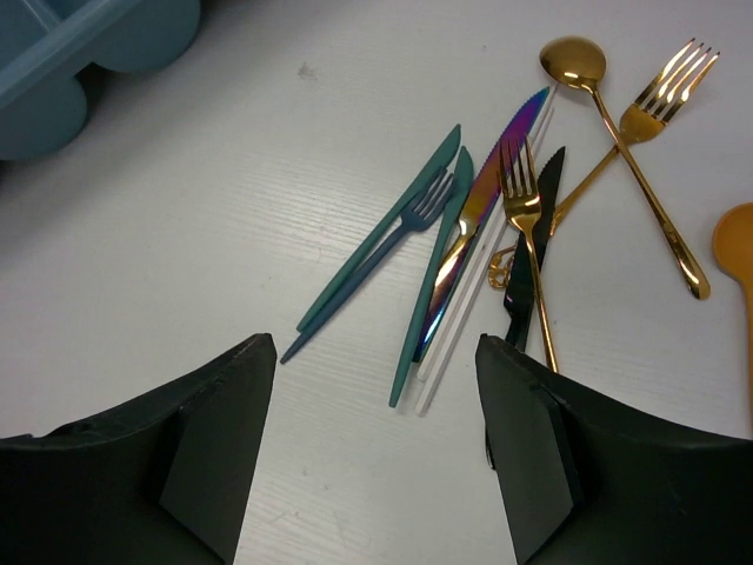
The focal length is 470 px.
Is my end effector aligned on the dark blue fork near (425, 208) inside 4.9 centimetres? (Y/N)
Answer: N.
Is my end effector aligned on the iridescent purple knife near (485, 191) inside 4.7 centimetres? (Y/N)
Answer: N.
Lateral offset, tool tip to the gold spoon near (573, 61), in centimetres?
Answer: Right by 14.1 centimetres.
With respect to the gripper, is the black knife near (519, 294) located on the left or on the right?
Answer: Right.
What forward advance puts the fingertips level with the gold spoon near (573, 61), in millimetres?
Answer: About 250 millimetres.
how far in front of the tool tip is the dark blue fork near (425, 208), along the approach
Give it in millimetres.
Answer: About 171 millimetres.
